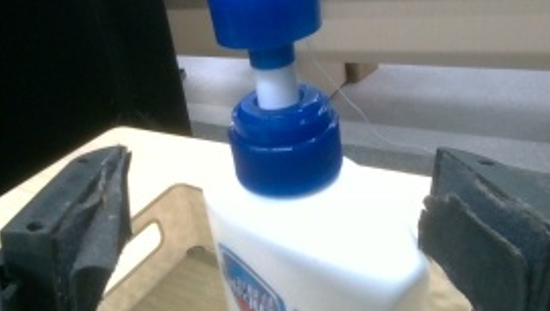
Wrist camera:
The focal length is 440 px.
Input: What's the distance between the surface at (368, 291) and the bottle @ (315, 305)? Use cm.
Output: 1.8
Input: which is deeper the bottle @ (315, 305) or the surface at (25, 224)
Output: bottle @ (315, 305)
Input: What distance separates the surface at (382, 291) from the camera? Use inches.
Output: 5.0
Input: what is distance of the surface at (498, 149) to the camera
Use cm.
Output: 160.1
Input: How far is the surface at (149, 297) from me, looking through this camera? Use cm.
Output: 38.7
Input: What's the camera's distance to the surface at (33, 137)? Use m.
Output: 1.346
